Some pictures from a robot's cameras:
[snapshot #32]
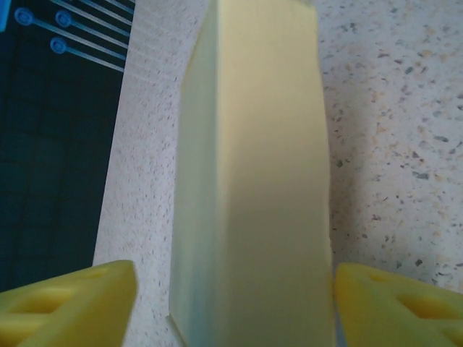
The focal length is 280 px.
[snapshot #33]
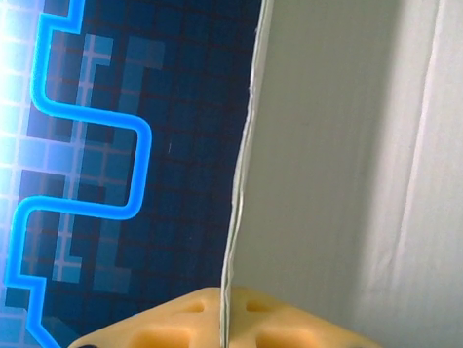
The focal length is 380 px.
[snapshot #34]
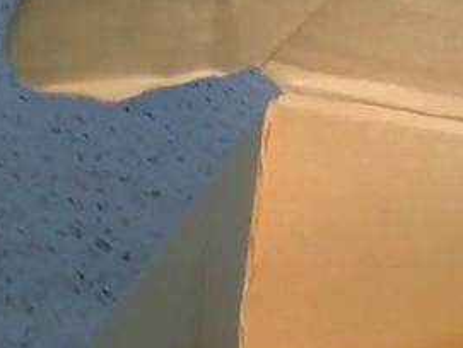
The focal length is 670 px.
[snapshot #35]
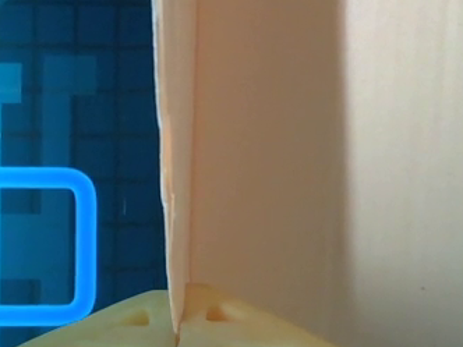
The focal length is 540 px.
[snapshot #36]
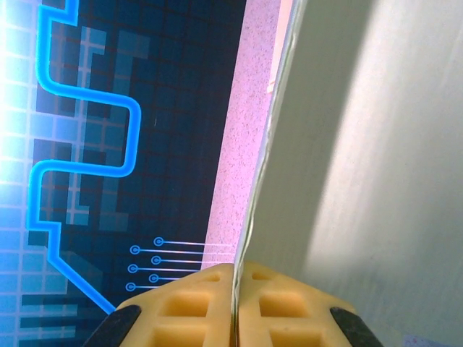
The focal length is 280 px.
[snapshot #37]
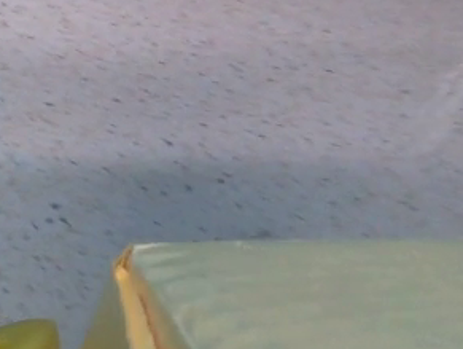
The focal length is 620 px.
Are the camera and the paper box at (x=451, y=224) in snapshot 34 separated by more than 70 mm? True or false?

true

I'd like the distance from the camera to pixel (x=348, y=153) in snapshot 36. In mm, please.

90 mm

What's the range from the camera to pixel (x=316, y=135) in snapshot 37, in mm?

393 mm

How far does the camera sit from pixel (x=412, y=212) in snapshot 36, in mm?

85 mm

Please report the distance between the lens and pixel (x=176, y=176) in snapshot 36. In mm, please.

491 mm

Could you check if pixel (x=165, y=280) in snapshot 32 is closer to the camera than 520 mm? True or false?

true

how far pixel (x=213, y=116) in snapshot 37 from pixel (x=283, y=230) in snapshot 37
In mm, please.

84 mm

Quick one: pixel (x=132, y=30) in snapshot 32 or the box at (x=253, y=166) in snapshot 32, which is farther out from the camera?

pixel (x=132, y=30) in snapshot 32

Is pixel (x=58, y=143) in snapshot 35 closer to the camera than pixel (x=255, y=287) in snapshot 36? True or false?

false

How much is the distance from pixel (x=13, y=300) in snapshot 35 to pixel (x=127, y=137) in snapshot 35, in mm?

167 mm

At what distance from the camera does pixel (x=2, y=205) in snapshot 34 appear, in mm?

182 mm

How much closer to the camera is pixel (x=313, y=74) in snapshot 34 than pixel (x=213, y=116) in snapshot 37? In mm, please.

304 mm

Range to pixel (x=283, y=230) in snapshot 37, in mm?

338 mm

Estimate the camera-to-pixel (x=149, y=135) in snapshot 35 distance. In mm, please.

456 mm

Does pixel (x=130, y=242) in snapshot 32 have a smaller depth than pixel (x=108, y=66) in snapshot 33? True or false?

true

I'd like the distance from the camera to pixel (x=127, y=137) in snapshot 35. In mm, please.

453 mm

